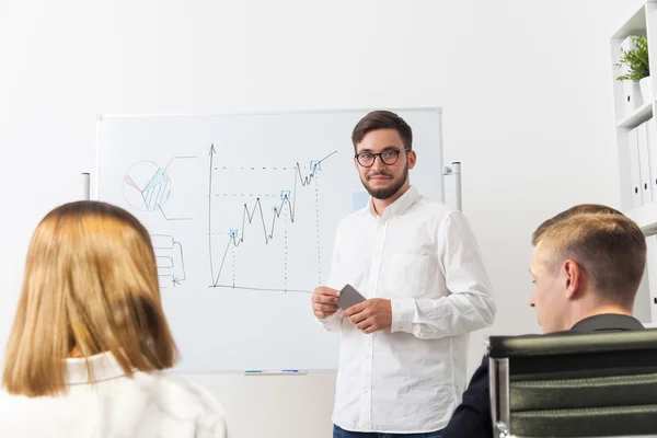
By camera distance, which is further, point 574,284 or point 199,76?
point 199,76

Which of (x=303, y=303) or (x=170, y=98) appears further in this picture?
(x=170, y=98)

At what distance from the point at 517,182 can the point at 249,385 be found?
4.73 ft

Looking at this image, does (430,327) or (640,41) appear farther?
(640,41)

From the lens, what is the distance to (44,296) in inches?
43.4

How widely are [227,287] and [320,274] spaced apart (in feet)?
1.17

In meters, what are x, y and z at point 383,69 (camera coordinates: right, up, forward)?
(0.24, 0.66, 3.41)

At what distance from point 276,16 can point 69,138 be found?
3.50 ft

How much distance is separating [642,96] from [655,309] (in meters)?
0.86

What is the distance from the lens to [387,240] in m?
2.46

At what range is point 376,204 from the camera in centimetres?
254

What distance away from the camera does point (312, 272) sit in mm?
2926

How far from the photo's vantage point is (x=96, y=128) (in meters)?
3.02

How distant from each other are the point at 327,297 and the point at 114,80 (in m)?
1.70

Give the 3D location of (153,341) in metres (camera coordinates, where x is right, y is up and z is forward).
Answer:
(-0.26, -0.18, 1.14)

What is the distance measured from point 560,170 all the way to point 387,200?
115 cm

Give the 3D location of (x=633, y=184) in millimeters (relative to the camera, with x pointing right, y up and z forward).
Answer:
(1246, 141, 3174)

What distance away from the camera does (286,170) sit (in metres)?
2.97

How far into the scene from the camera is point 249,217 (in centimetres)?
296

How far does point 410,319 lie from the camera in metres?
2.27

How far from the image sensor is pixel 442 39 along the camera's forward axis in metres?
3.41

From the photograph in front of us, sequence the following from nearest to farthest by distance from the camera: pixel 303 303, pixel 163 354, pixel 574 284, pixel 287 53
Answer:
pixel 163 354, pixel 574 284, pixel 303 303, pixel 287 53

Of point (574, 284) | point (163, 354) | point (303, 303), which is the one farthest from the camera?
point (303, 303)
